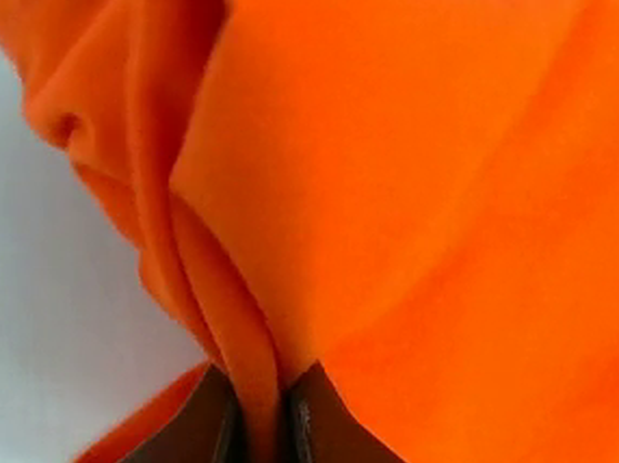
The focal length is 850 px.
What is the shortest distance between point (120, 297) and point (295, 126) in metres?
0.103

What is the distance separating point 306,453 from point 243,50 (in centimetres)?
7.2

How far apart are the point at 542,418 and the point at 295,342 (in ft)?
0.329

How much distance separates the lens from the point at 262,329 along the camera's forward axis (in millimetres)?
133

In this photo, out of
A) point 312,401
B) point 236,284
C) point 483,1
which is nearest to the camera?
point 312,401

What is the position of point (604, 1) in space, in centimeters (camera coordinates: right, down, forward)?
(6.5, -5.1, 19.3)

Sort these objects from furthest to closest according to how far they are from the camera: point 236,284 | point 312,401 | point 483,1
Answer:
point 483,1 > point 236,284 > point 312,401

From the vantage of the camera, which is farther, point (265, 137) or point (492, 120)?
point (492, 120)

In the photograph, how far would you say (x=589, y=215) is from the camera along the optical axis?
20.3 centimetres

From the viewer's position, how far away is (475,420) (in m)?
0.199

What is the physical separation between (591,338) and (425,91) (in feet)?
0.280

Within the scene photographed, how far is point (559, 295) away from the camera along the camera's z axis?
0.205 m

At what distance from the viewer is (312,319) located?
0.140 metres

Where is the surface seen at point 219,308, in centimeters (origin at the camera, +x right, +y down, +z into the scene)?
(-1.5, 1.2, 13.2)

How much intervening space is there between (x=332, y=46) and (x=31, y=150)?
10.4 cm

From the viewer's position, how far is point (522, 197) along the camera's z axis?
19.4 cm

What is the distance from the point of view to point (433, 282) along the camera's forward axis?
0.604 ft

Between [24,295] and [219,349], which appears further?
[24,295]

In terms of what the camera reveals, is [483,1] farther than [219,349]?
Yes

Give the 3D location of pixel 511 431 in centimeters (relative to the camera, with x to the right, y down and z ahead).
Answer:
(4.8, 4.9, 20.6)

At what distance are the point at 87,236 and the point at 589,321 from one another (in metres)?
0.130

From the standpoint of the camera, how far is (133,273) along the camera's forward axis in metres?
0.227

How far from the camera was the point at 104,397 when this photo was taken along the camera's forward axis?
231 mm
